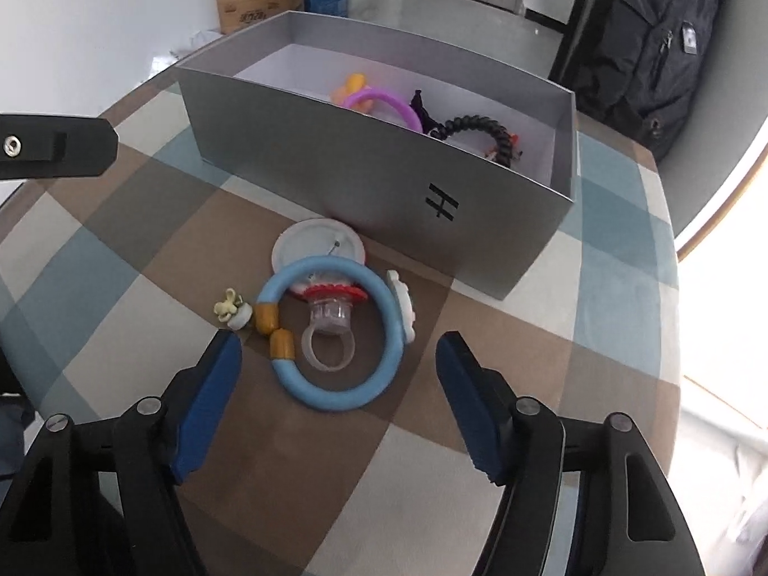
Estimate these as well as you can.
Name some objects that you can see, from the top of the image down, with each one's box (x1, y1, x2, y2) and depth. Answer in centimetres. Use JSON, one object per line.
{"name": "gray box", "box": [178, 12, 576, 298], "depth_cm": 13.4}
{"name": "orange toy", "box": [331, 73, 373, 114], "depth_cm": 19.4}
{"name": "purple ring", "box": [341, 87, 422, 133], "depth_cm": 19.1}
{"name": "black coiled hair tie", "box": [410, 90, 513, 168], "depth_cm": 15.9}
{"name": "blue ring toy", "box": [257, 256, 405, 411], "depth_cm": 11.4}
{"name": "clear pacifier", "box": [301, 284, 368, 372], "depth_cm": 12.2}

